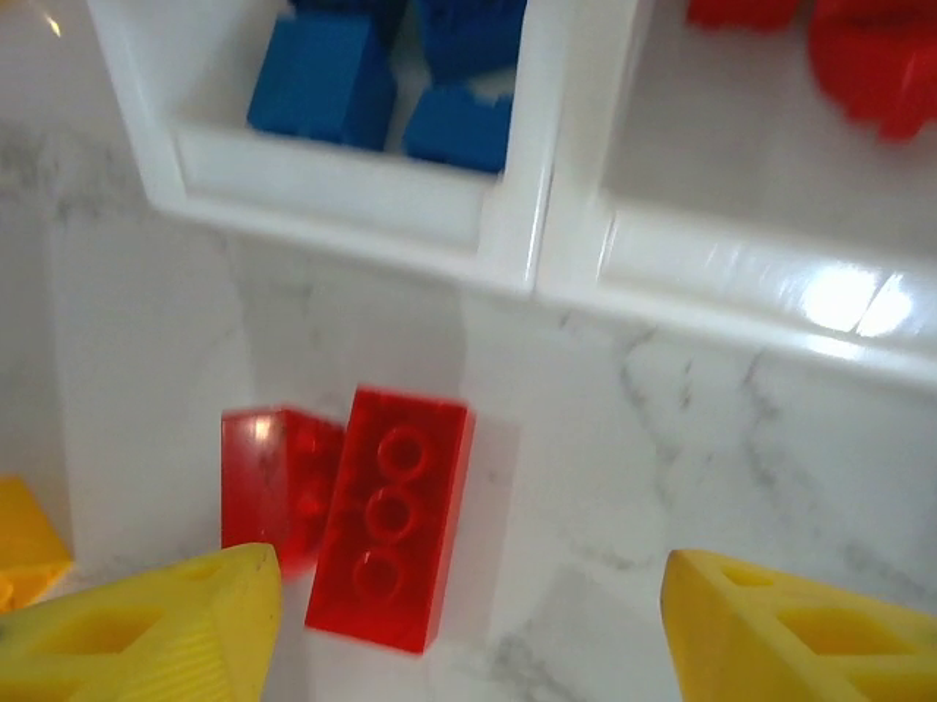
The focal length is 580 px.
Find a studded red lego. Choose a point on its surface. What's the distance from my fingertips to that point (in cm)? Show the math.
Where the fingertips would meet: pixel (471, 577), depth ≈ 9.3 cm
Studded red lego: pixel (388, 514), depth ≈ 15.2 cm
Ahead = object depth - fingertip depth = 15.2 - 9.3 = 5.9 cm
Right of the fingertips ≈ -2.2 cm
Down from the fingertips ≈ 0.6 cm
Straight-line distance = sqrt(ahead^2 + right^2 + down^2) = sqrt(5.9^2 + (-2.2)^2 + 0.6^2) = 6.3 cm
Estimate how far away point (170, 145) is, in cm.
16.0
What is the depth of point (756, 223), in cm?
17.3
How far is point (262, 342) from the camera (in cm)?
19.1
